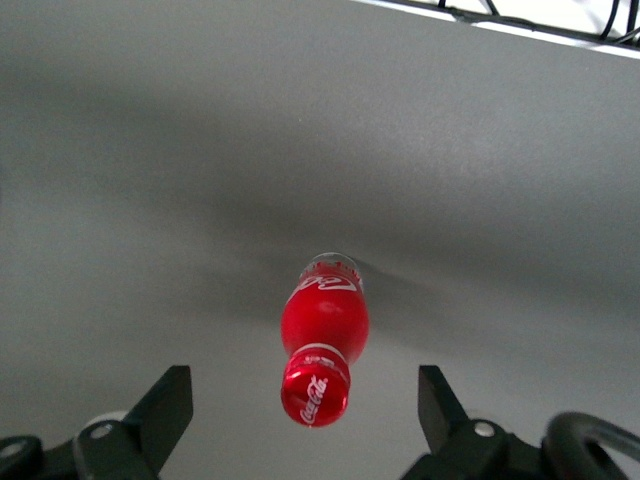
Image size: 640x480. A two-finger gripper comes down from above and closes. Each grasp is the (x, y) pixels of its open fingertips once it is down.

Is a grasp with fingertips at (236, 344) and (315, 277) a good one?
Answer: No

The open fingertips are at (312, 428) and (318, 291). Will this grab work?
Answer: Yes

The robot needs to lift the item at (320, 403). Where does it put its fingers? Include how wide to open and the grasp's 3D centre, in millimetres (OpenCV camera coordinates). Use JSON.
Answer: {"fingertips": [[266, 355], [373, 369]], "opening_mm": 49, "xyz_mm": [-2, 56, 177]}

